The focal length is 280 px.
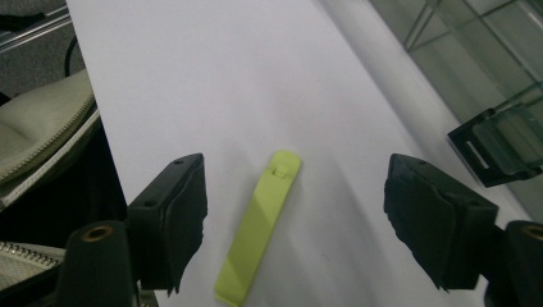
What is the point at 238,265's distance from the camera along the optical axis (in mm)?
115

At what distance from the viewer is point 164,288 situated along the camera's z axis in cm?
6.6

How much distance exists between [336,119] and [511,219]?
0.274ft

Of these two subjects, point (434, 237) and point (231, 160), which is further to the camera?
point (231, 160)

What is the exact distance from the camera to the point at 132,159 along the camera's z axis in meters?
0.14

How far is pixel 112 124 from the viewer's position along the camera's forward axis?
141mm

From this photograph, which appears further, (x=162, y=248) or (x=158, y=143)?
(x=158, y=143)

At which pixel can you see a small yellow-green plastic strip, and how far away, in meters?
[259, 224], 0.118 meters

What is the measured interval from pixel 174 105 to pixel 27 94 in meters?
0.20

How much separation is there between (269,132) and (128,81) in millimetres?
81

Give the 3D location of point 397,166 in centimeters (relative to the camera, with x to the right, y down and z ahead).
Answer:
(4.1, 0.4, 9.0)

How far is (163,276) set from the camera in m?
0.07

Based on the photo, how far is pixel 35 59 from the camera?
2.978 feet

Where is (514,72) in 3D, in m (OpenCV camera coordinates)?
(0.078, -0.026, 0.089)

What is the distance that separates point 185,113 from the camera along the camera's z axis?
0.14 meters

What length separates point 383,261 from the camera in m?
0.12

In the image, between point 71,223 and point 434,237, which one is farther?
point 71,223

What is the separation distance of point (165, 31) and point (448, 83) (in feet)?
0.47
